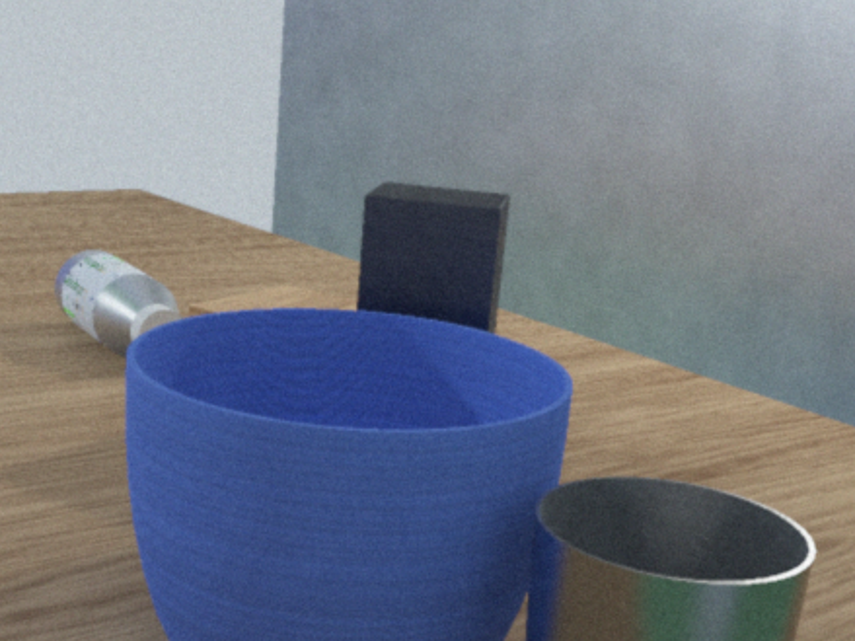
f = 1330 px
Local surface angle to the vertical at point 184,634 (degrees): 19°
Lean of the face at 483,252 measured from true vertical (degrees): 0°
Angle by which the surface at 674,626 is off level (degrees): 88°
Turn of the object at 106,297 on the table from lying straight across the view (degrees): 57°
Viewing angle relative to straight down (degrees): 77°
